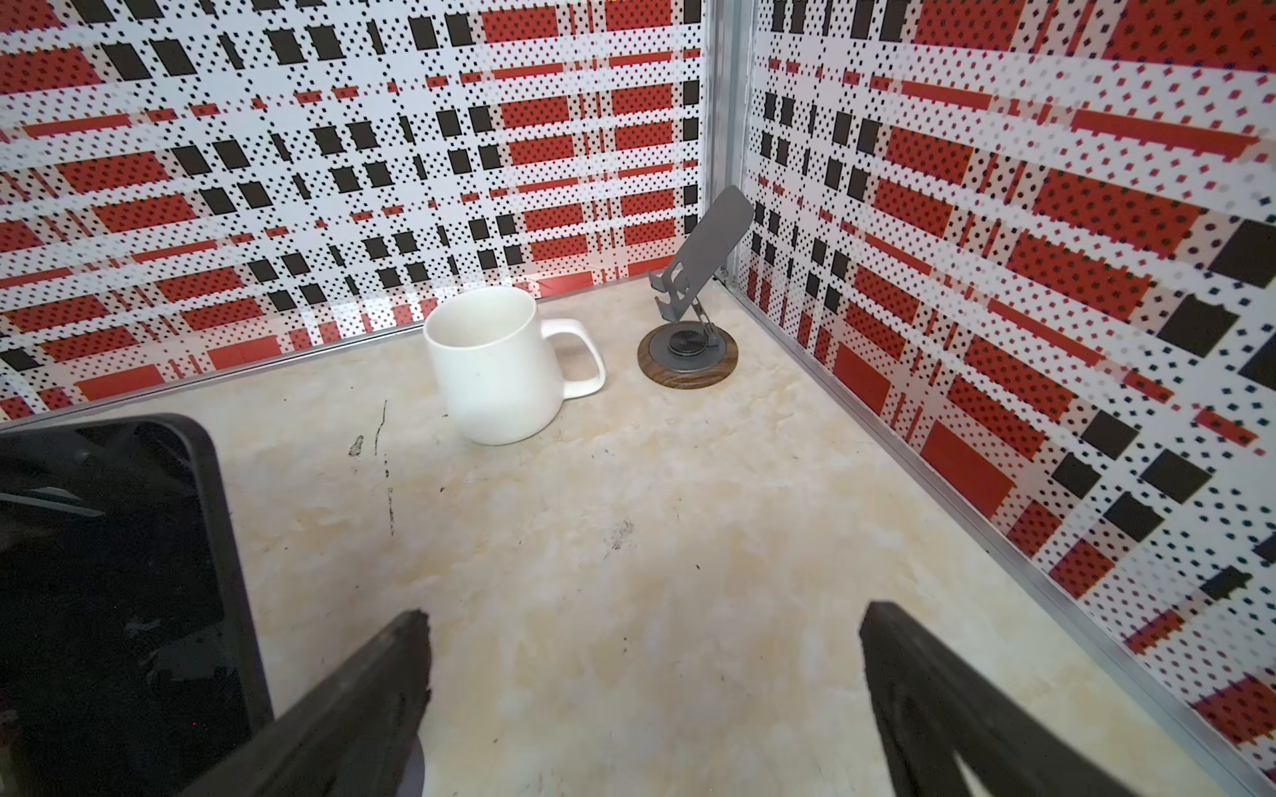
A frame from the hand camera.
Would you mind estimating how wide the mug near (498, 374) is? 11.0 centimetres
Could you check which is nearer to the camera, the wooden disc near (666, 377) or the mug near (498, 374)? the mug
